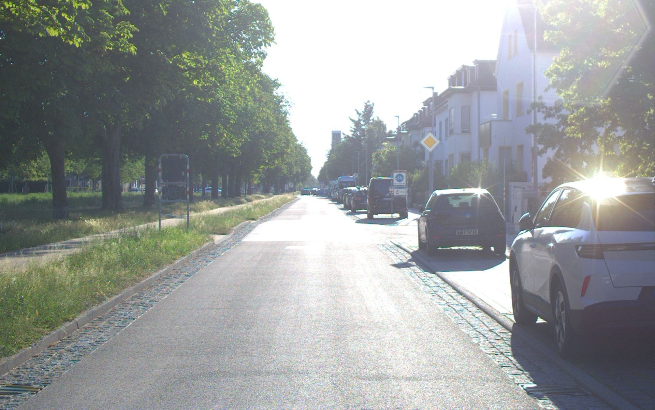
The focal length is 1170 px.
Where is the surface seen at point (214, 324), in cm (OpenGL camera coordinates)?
(-128, -141, -1346)

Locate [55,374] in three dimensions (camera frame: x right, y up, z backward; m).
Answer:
(-2.32, -1.48, -10.07)

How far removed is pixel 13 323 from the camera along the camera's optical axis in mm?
11383

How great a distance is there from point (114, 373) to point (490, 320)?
5.75 metres

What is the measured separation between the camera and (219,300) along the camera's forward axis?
16.1m

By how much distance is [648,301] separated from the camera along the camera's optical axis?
989 centimetres

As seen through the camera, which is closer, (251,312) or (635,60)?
(251,312)

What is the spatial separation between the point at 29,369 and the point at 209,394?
7.54 ft

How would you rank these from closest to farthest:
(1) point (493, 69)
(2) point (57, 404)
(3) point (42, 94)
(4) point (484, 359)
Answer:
(2) point (57, 404) → (4) point (484, 359) → (3) point (42, 94) → (1) point (493, 69)

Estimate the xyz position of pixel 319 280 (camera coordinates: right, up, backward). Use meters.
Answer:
(-0.09, -1.29, -19.14)

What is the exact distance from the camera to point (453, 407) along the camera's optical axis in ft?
28.1

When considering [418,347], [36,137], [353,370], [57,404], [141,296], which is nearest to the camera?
[57,404]

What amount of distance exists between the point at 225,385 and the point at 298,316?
472cm

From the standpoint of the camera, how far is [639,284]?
992 cm

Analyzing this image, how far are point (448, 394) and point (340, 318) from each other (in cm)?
487

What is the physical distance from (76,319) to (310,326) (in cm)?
262

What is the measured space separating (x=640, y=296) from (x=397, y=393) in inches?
93.0

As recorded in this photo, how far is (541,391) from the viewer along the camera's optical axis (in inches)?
369

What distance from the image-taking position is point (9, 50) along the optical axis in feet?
98.0

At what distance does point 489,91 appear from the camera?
234ft

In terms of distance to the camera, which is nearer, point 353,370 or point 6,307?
point 353,370

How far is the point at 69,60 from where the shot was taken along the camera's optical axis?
1220 inches

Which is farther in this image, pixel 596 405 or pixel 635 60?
pixel 635 60
